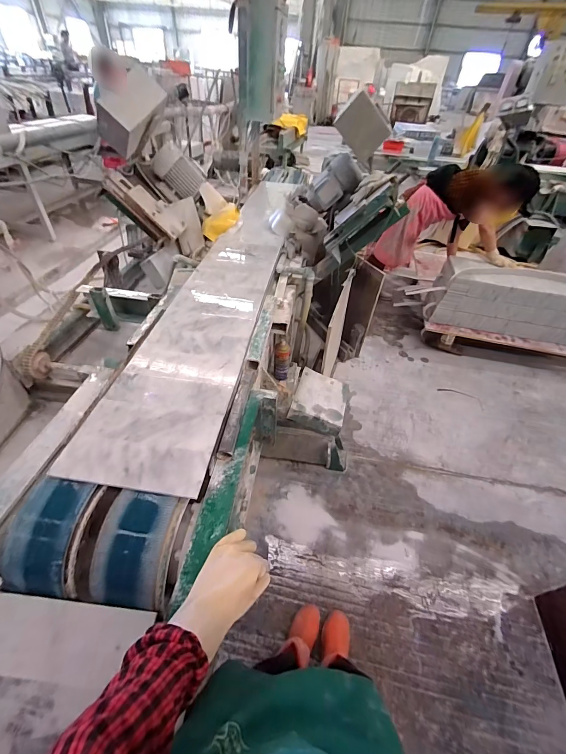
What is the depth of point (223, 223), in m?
1.474
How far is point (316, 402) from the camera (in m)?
1.316
